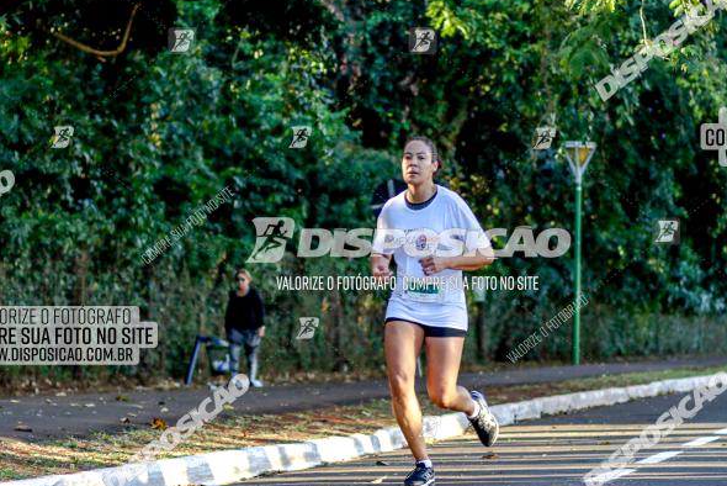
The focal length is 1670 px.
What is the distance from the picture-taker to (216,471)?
1239 cm

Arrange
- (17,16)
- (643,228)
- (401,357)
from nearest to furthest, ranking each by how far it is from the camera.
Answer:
1. (401,357)
2. (17,16)
3. (643,228)

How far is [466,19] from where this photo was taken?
27.6 meters

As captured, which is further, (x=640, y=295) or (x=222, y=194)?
(x=640, y=295)

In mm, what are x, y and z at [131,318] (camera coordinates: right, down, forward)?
(-3125, 1021, 22536)

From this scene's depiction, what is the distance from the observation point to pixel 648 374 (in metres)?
30.0

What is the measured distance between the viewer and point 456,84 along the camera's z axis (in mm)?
31811

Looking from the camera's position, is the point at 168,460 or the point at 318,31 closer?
the point at 168,460

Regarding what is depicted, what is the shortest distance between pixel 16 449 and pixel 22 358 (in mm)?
7715

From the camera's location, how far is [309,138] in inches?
1153

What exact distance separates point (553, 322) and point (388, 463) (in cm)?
2413

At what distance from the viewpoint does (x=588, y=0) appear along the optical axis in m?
18.8

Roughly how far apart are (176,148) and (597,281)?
51.9ft

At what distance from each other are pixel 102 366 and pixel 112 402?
11.5 ft

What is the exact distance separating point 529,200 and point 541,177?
1.93ft

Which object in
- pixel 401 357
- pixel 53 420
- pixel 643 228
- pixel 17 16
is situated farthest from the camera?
pixel 643 228

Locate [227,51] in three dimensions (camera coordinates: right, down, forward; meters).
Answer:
(-2.40, -3.38, 29.57)

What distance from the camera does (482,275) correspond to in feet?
108

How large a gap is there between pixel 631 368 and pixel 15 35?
16548 mm

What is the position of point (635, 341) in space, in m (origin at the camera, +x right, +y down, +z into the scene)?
(7.28, 2.62, 44.36)

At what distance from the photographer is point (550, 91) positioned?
92.8ft

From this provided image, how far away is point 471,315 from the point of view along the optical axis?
3352cm

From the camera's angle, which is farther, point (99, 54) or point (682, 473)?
point (99, 54)
